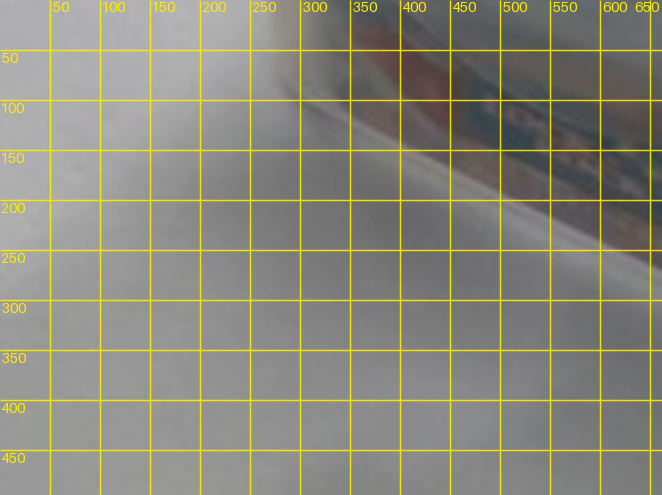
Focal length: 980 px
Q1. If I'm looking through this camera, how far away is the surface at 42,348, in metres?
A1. 0.154 m

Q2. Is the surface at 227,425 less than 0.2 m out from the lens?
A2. yes

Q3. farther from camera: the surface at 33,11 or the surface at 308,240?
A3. the surface at 33,11

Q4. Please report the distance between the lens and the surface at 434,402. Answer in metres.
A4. 0.146 m

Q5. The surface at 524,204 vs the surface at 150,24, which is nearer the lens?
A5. the surface at 524,204

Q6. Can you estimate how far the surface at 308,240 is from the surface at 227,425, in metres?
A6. 0.034 m

